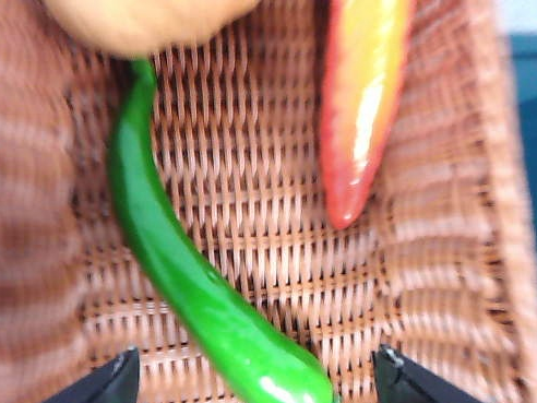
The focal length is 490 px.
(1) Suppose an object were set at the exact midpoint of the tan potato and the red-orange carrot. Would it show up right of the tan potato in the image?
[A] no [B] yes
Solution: B
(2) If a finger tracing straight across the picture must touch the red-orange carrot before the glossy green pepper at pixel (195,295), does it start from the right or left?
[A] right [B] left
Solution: A
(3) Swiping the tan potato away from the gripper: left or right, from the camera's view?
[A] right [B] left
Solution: B
